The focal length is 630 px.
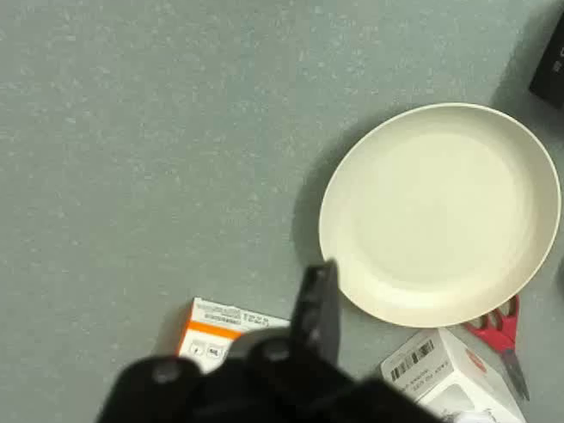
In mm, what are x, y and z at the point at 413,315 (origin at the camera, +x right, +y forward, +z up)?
(146, 684, -116)

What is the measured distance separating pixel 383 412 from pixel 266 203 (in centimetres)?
56.3

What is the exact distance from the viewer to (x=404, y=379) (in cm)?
68.8

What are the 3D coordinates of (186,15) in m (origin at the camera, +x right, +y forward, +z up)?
(-0.082, 0.573, 0.173)

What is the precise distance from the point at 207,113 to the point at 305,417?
1.751 ft

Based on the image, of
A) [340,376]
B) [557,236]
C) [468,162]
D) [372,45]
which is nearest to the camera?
[340,376]

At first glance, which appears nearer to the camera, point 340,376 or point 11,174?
point 340,376

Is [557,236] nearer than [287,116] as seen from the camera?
No

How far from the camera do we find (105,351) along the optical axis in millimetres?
723

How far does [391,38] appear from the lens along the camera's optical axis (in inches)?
22.90

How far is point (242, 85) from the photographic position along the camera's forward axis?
0.601m

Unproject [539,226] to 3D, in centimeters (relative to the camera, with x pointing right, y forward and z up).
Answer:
(27.6, 64.6, -1.6)

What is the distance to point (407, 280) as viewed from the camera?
2.264ft

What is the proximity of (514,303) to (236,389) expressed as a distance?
2.164 feet

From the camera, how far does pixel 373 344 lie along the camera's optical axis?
732mm

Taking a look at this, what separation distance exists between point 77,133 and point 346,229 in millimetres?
272

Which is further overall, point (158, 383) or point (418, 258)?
point (418, 258)

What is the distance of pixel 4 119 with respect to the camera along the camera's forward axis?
0.612 m

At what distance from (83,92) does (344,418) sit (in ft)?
1.839

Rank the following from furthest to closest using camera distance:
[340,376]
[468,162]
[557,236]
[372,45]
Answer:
[557,236]
[468,162]
[372,45]
[340,376]

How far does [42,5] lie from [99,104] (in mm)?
92

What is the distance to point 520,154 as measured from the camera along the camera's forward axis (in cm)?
61.8

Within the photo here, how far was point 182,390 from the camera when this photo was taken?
108 millimetres
